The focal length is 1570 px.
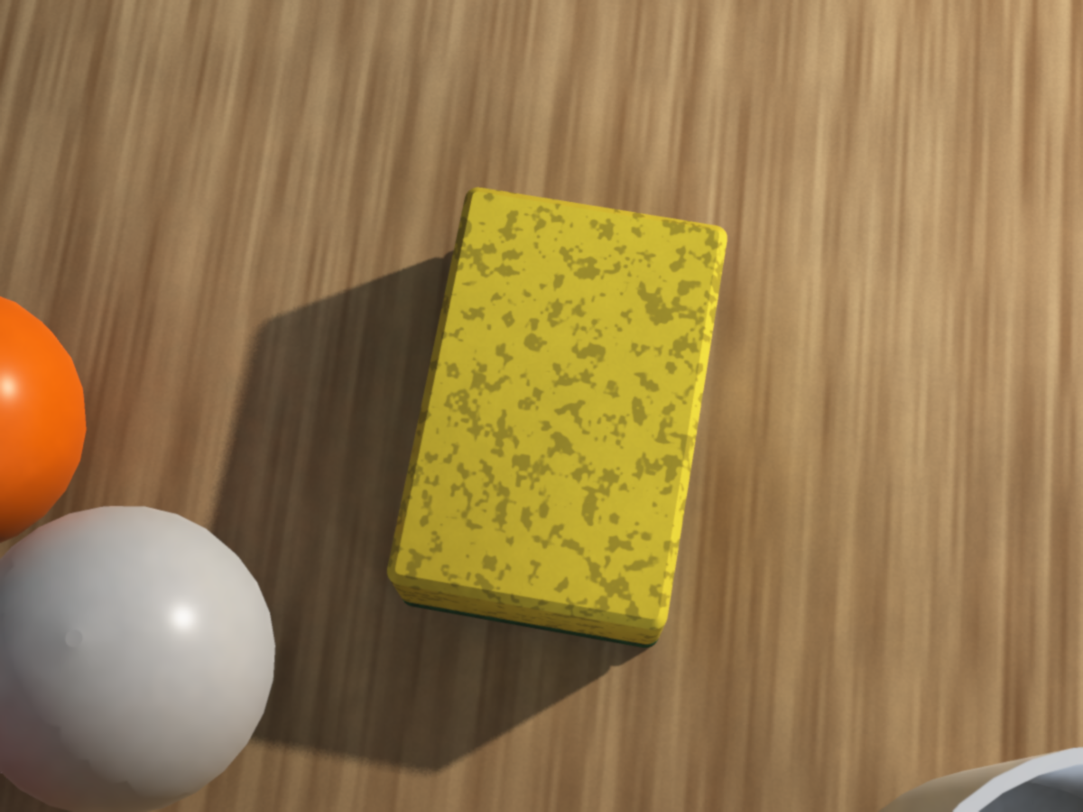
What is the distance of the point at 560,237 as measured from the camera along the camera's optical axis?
0.367 meters

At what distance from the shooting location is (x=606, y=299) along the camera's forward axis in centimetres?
36.3

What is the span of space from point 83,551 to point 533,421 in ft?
0.332

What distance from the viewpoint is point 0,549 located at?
384 millimetres

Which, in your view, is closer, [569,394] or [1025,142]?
[569,394]

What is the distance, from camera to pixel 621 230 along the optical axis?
36.7 centimetres

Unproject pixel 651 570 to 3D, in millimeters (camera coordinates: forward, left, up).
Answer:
(345, -24, -36)

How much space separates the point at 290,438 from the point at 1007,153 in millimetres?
199

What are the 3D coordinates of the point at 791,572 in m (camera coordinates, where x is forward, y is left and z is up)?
(0.380, -0.061, -0.040)

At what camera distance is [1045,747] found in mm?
368

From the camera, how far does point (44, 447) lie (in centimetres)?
34.9

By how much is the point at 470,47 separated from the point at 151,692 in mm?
196

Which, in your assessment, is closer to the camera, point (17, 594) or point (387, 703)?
point (17, 594)

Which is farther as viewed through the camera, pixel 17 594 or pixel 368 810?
pixel 368 810

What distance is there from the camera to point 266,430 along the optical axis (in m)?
0.391

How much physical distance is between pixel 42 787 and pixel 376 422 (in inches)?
4.68

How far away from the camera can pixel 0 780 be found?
36.9 centimetres
